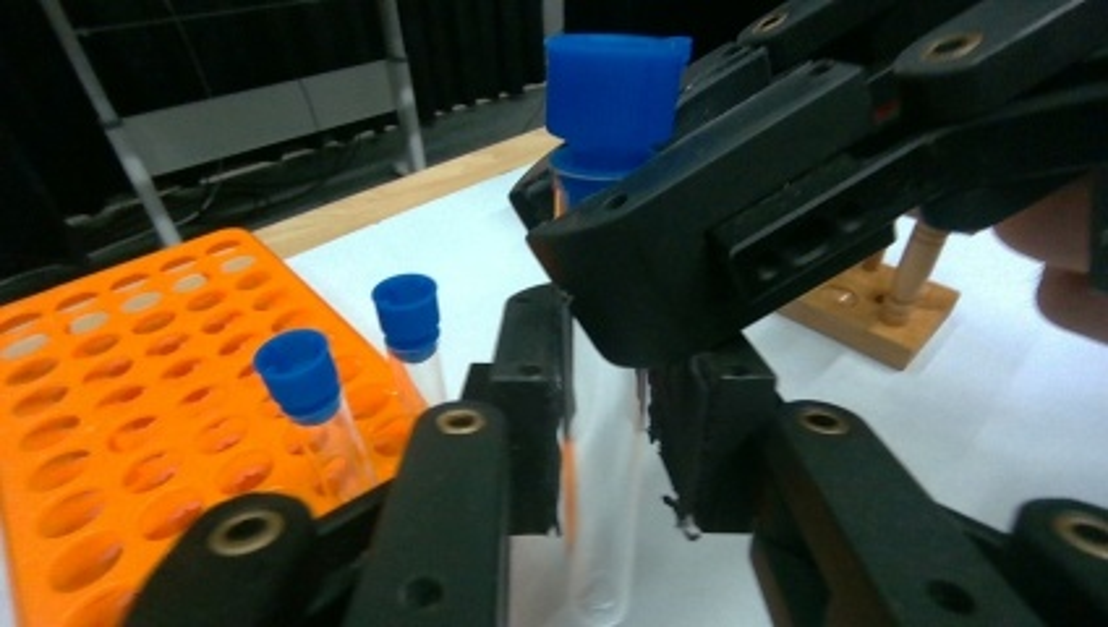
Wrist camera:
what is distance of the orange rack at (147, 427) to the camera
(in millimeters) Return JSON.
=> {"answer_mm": 206}
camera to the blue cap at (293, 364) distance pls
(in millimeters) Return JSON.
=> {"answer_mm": 129}
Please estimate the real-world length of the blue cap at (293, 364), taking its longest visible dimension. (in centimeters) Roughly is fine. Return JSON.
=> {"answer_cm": 2}
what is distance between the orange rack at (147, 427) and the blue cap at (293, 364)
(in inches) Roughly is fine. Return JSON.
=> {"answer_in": 5}
